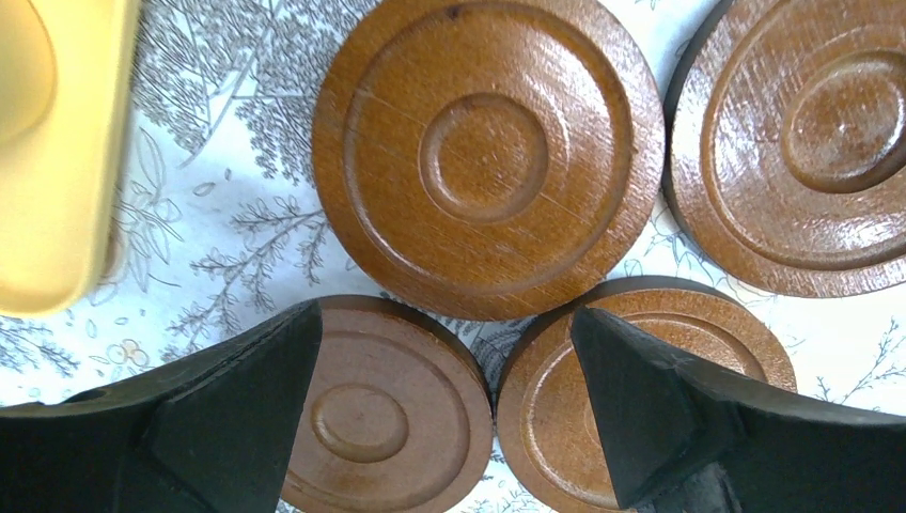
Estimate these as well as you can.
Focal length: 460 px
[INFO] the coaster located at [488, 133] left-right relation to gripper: right
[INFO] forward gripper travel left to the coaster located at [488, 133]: 4.3 cm
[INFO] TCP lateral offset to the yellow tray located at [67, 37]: left 12.2 cm
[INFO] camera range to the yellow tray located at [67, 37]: 14.5 cm
